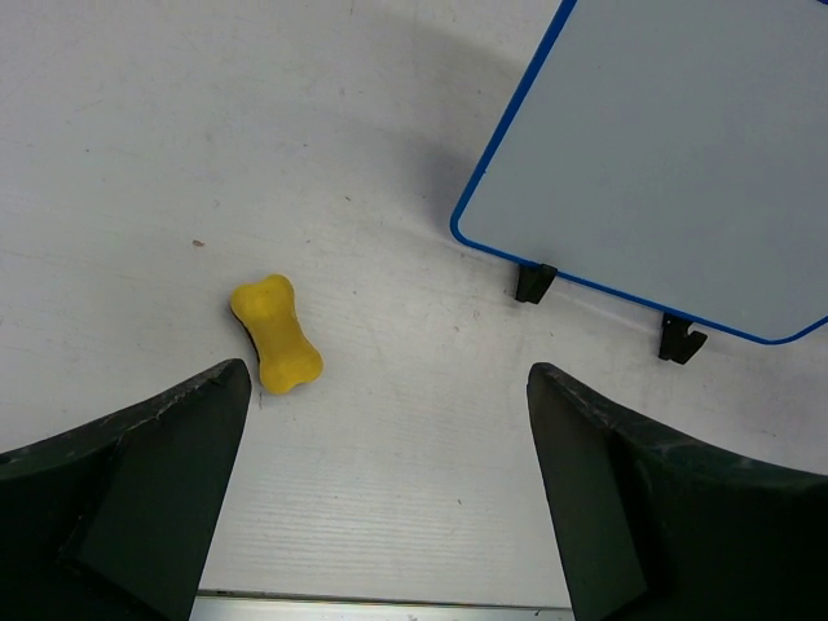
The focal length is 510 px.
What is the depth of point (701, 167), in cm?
32.8
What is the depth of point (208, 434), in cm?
12.2
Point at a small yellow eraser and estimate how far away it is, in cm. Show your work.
Position in the image: (263, 304)
Endpoints: (256, 282), (297, 383)
Apparent size = sqrt((297 - 256)**2 + (383 - 282)**2) = 109 px
True size ~ 6.8 cm
Distance = focal length * true size / apparent size = 510 * 6.8 / 109 = 31.8 cm
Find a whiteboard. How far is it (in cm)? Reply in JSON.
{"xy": [653, 164], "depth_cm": 32.6}
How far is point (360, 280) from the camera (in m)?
0.359
